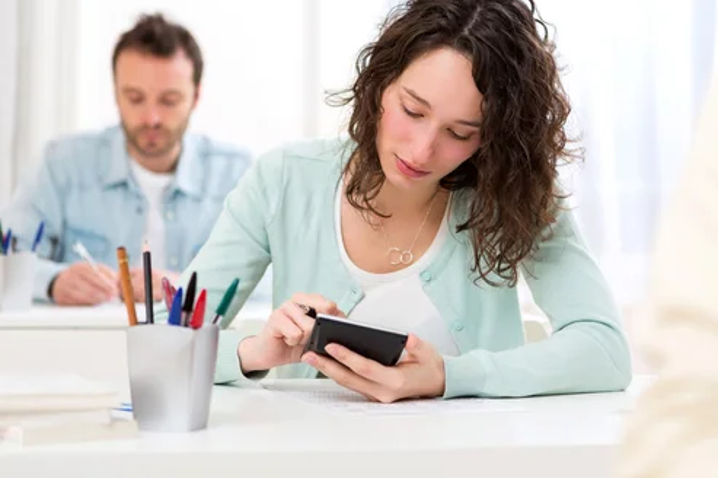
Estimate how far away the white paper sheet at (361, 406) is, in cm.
214.7
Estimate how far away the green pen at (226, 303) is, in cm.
205.3
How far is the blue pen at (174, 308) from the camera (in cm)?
196.5
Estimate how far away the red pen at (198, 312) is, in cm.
195.4
